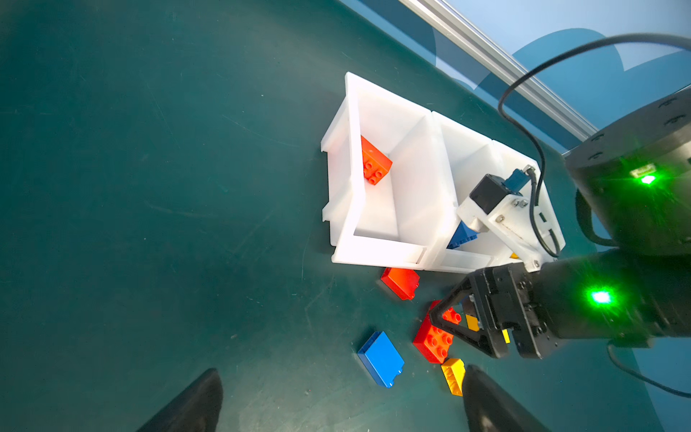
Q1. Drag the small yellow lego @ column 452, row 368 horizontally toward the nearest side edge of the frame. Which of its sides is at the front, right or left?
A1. right

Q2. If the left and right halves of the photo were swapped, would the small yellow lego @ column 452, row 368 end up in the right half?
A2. no

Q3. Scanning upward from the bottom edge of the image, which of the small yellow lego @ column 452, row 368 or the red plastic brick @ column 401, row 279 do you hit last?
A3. the red plastic brick

